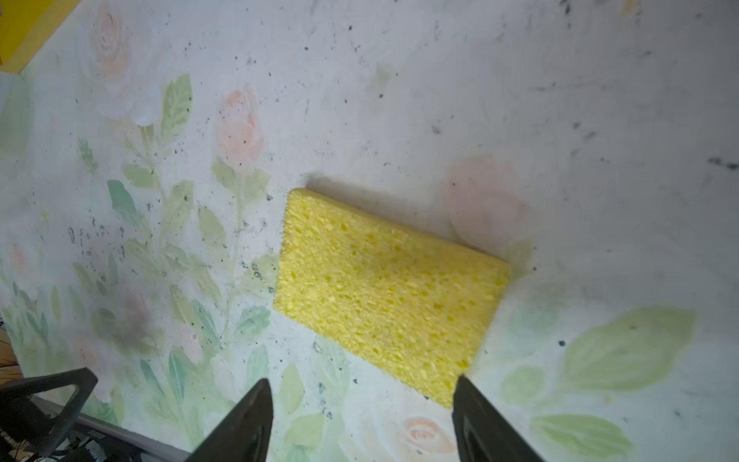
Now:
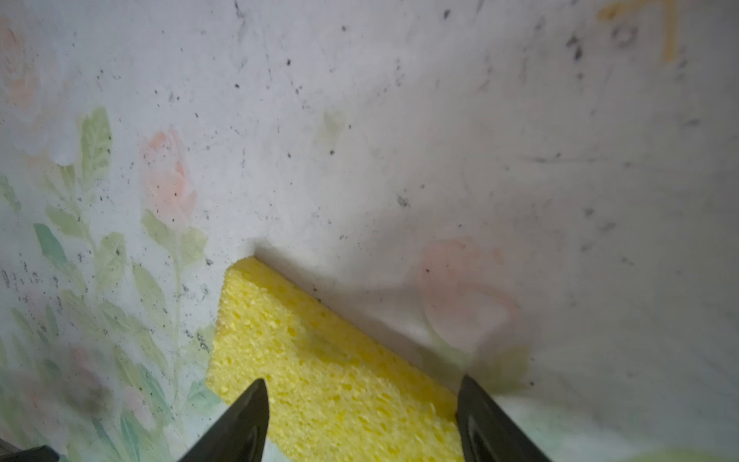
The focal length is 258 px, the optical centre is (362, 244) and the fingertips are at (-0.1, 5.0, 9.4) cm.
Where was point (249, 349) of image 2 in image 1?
[310, 257]
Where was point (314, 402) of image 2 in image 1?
[368, 286]
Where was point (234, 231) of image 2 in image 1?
[294, 168]
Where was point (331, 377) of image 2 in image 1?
[380, 256]
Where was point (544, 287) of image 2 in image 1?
[544, 188]
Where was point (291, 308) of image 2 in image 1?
[343, 208]
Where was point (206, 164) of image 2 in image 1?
[275, 114]
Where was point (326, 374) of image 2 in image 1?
[375, 254]
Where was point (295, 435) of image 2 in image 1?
[355, 325]
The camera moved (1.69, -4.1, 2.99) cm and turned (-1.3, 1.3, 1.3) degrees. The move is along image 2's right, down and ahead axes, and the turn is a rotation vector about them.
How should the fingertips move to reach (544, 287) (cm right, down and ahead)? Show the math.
Match in image 1: (544, 188)
Lens distortion: small
With the camera's turn undone = (544, 188) rotated by (1.3, -1.3, -1.3) degrees = (535, 179)
Shift in y = 179 - 287 = -108 px
Pixels from centre = 179 - 244 = -65 px
Depth = (focal length * move down - pixels from centre * move ahead) / shift = (258 * (-4.1) - (-65) * 2.99) / (-108) = (-1057.8 - (-194.35)) / (-108) = -863.45 / (-108) = 8.0 cm
Right of the camera = (x - centre x) * depth / focal length = (544 - 362) * 8.0 / 258 = 5.6 cm
Down from the camera = (y - centre y) * depth / focal length = (287 - 244) * 8.0 / 258 = 1.3 cm
From the fingertips = (right, down, depth) - fingertips = (5.6, 1.3, 8.0) - (-0.1, 5.0, 9.4) = (5.7, -3.7, -1.4) cm
Between the fingers? no
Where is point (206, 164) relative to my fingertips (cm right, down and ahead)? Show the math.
Match in image 1: (275, 114)
Lens distortion: small
With the camera's turn undone = (275, 114) rotated by (1.3, -1.3, -1.3) degrees = (264, 108)
Shift in x = 264 - 206 = 58 px
Pixels from centre = 264 - 362 = -98 px
Depth = (focal length * move right - pixels from centre * move ahead) / shift = (258 * 1.69 - (-98) * 2.99) / 58 = (436.02 - (-293.02)) / 58 = 729.04 / 58 = 12.6 cm
Right of the camera ≈ -7.6 cm
Down from the camera ≈ -3.7 cm
From the fingertips = (right, down, depth) - fingertips = (-7.6, -3.7, 12.6) - (-0.1, 5.0, 9.4) = (-7.5, -8.7, 3.2) cm
Between the fingers? no
